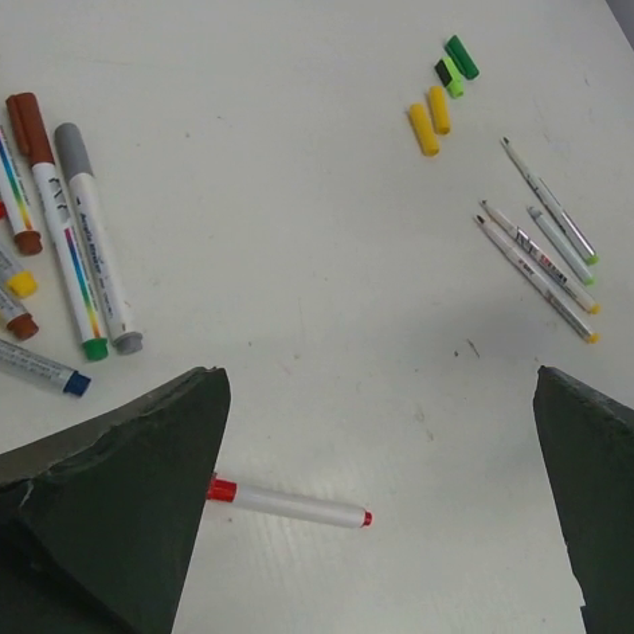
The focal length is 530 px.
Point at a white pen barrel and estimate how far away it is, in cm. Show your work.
Pixel: (262, 500)
Endpoints: (235, 495), (365, 520)
Size in pixels = sqrt((365 - 235)^2 + (520 - 495)^2) = 132 px
True size: about 6.7 cm
Distance = focal length * true size / size in pixels = 530 * 6.7 / 132 = 26.9 cm
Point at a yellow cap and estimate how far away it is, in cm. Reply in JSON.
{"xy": [23, 285], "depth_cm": 22.6}
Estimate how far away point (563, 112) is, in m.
0.540
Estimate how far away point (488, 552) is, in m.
0.297
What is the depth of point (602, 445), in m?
0.102
